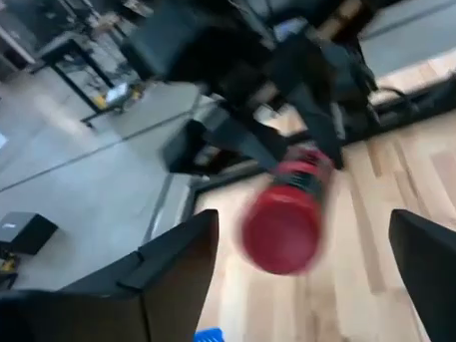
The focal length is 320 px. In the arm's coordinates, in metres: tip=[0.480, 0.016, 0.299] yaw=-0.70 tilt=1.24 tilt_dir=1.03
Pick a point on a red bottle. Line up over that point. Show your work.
Red bottle: pixel (280, 228)
Spot straight below the gripper: (310, 229)
Error right in the picture ≈ -0.011 m
Error up in the picture ≈ 0.004 m
Picture right, in the arm's axes = (cos(yaw), sin(yaw)) = (cos(-0.70), sin(-0.70)) = (0.765, -0.644)
Picture up, in the arm's axes = (-sin(yaw), cos(yaw)) = (0.644, 0.765)
Move = error right × picture right + error up × picture up = -0.011 × (0.765, -0.644) + 0.004 × (0.644, 0.765) = (-0.006, 0.010) m
New position = tip + move = (0.480, 0.016) + (-0.006, 0.010) = (0.474, 0.026) m
Distance to move = √((-0.006)² + 0.010²) = 0.012 m
Already lined up (within 0.02 m)? 0.012 < 0.02, so yes
